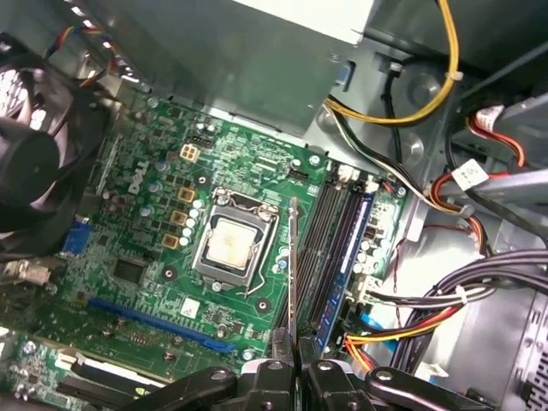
If the processor socket slid steadily rightward across the picture while the black fan stayed put, would their side-to-side gap shrink at first?
[a] yes [b] no
Answer:
[b] no
Which of the black fan or the processor socket could be slid left, as the camera sees it, without getting any closer to the other?
[a] the processor socket [b] the black fan
Answer:
[b] the black fan
Suppose a sound pulse were emitted from the camera. Which would it hit later, the black fan or the processor socket?
[a] the processor socket [b] the black fan
Answer:
[a] the processor socket
Is `depth(the black fan) - depth(the processor socket)` negative or positive?
[a] positive [b] negative
Answer:
[b] negative
If this photo were turned upside down, which would then appear higher in it: the black fan or the processor socket?
[a] the processor socket [b] the black fan
Answer:
[a] the processor socket
